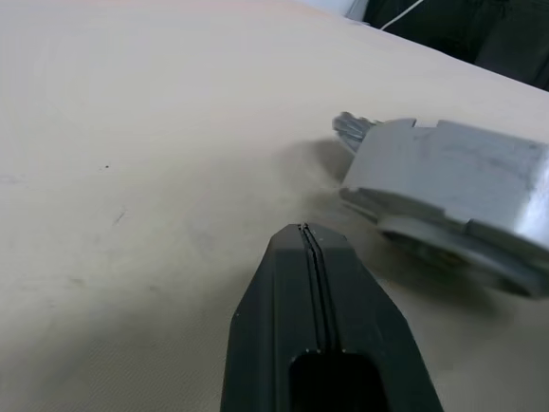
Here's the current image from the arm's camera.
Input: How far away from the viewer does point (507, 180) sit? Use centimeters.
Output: 9.7 cm
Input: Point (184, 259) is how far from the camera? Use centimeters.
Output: 14.1 cm
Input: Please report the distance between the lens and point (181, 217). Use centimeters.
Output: 15.8 cm
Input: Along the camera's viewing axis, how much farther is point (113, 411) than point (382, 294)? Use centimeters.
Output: 2.6 cm
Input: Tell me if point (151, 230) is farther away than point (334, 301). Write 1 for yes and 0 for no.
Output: 1
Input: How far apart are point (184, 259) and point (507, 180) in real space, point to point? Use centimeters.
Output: 10.8 cm
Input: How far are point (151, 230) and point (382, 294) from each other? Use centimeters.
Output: 10.7 cm
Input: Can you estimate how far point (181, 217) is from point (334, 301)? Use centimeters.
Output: 10.7 cm
